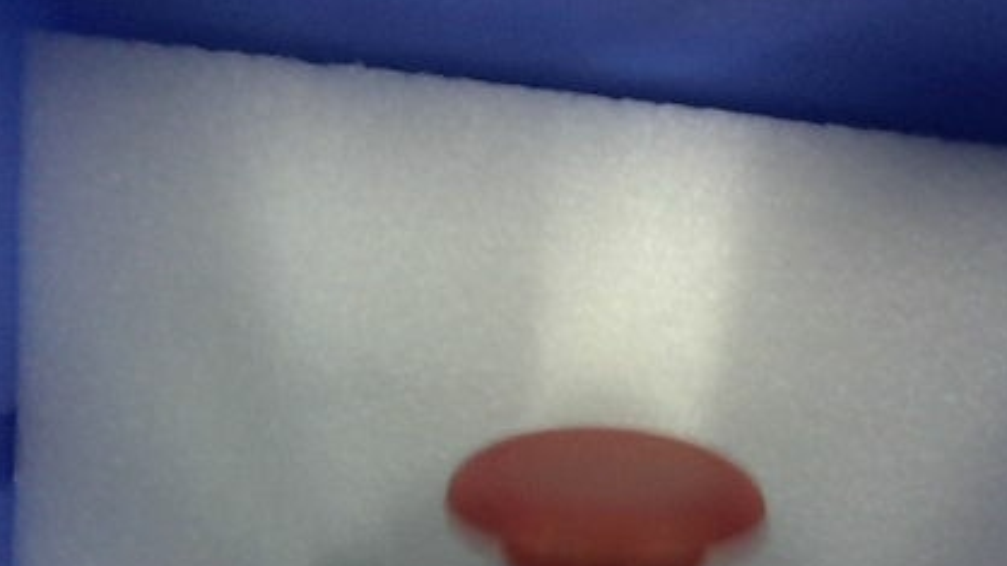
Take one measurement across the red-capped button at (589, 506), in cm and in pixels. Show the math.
Real size ≈ 4.4 cm
Edge pixels: (449, 506), (764, 506)
Apparent size = 764 - 449 = 315 px
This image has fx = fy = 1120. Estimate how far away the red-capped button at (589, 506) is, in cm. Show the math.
Depth = focal length · real size / apparent size = 1120 · 4.4 / 315 = 15.6 cm
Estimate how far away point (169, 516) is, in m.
0.165
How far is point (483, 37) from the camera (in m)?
0.144
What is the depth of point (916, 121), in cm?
15.3
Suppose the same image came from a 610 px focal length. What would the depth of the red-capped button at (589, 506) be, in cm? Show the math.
Depth = focal length · real size / apparent size = 610 · 4.4 / 315 = 8.5 cm
